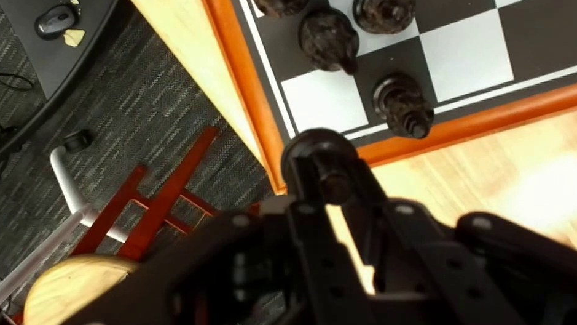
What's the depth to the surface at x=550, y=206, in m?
0.300 m
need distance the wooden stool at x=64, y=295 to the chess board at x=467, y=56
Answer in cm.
75.5 cm
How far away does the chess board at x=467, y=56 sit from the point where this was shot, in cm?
24.9 cm
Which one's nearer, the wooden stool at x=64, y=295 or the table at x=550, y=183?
the table
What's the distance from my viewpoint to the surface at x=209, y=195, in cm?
147.3 cm
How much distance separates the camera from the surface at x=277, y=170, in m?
0.290 m
